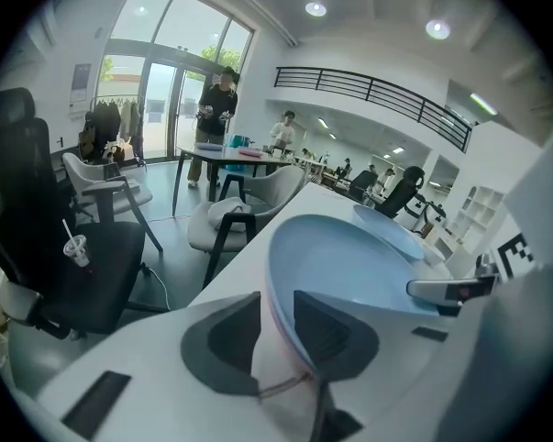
Could you estimate how far the plate located at column 348, row 263 is from the camera (inches)? Number only.
=> 8.2
Between point column 285, row 129 and point column 265, row 143, which is further from where the shot was taken?
=> point column 265, row 143
Point column 227, row 244 or point column 277, row 120: which one is farther away from the camera?
=> point column 277, row 120
Please determine how far apart the plate located at column 348, row 263 and point column 285, row 129 are. Answer in inches. Number only.
=> 118.7
Could you estimate how far point column 217, row 156 is from the camera (inches)? Number only.
=> 31.8
What's the depth to point column 226, row 202 (inches)? Number only.
=> 26.2
Estimate depth: point column 389, row 270. Answer in inches. Number only.
=> 7.2
